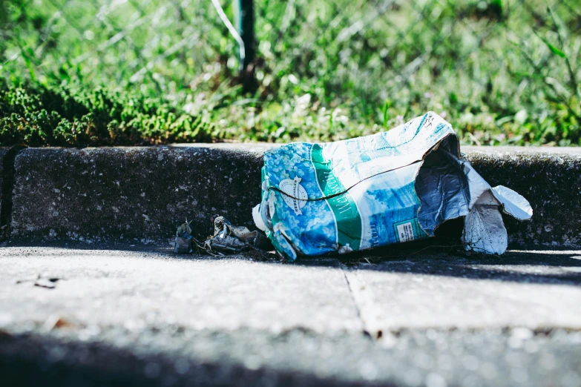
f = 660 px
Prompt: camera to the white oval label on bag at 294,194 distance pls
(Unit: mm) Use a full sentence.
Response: The white oval label on bag at 294,194 appears at a camera distance of 764mm.

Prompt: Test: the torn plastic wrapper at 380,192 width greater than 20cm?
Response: No

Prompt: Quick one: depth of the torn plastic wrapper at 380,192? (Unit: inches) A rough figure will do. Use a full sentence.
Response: From the lens, the torn plastic wrapper at 380,192 is about 30in away.

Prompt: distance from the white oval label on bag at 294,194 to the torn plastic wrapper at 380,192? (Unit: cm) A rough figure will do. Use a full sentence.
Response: In the real scene, the white oval label on bag at 294,194 and the torn plastic wrapper at 380,192 are separated by 10cm, point to point.

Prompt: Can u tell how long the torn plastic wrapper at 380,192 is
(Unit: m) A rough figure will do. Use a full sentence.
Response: The longest visible dimension of the torn plastic wrapper at 380,192 is 0.30m.

